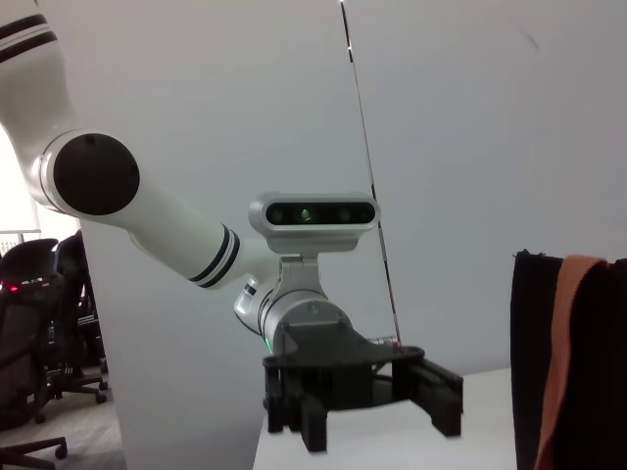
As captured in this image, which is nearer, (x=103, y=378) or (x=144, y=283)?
(x=144, y=283)

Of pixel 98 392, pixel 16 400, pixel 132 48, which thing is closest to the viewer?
pixel 132 48

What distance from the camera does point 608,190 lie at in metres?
0.79

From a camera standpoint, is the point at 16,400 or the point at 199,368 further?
the point at 16,400

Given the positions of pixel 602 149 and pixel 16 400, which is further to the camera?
pixel 16 400

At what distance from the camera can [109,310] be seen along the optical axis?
79.9 centimetres

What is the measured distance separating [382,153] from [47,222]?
277.7cm

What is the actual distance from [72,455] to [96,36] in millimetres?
1911

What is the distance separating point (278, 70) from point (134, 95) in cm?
19.3

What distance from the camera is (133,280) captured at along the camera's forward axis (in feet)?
2.62

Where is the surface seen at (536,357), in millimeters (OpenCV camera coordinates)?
(123, 69, 340)

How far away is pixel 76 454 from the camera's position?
7.341 feet

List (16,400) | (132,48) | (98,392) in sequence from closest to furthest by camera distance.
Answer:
(132,48), (16,400), (98,392)

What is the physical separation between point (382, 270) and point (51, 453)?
78.57 inches

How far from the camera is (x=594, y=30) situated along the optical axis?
0.80m

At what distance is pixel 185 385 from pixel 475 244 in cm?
43.4

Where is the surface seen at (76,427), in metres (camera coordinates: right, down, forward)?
(-1.035, 0.815, 2.551)

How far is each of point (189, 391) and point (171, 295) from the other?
0.433 ft

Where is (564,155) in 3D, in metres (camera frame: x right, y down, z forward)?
(0.325, -0.108, 0.796)

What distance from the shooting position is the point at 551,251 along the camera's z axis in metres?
0.80

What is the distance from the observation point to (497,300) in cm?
79.6

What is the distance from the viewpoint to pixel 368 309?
2.630ft

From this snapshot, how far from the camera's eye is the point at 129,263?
79.9 cm
